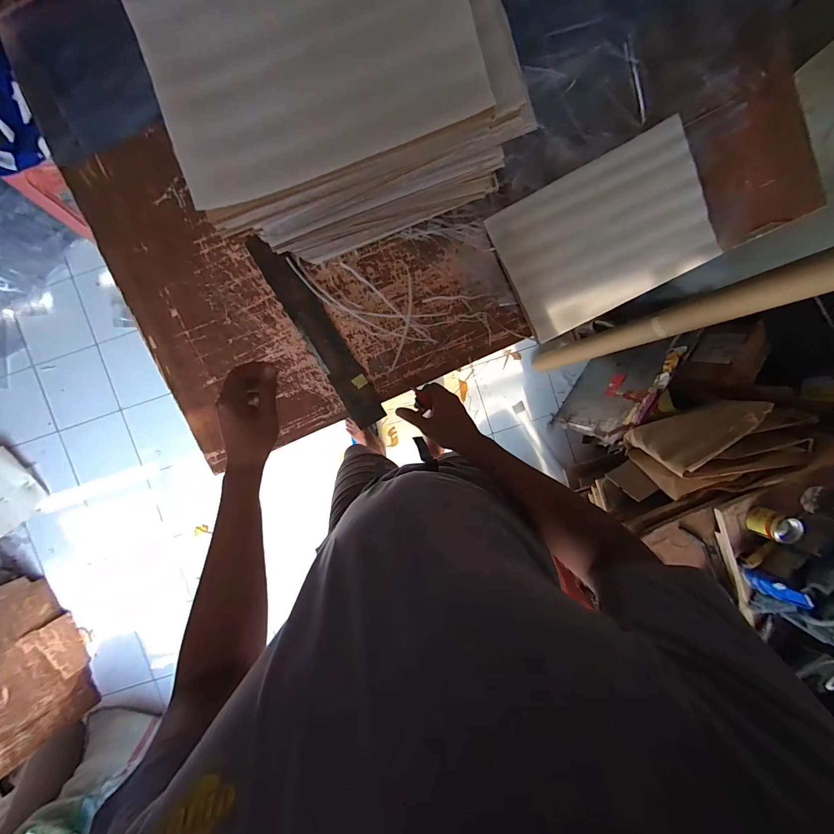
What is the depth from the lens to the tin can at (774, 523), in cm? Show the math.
Edges: (745, 516), (803, 535)
Physical size across the line of sight ≈ 12.2 cm
Size in pixels = √((803 - 745)² + (535 - 516)²) = 61 px
Focal length ≈ 360 px
Depth = focal length × physical size / size in pixels = 360 × 12.2 / 61 = 72.0 cm
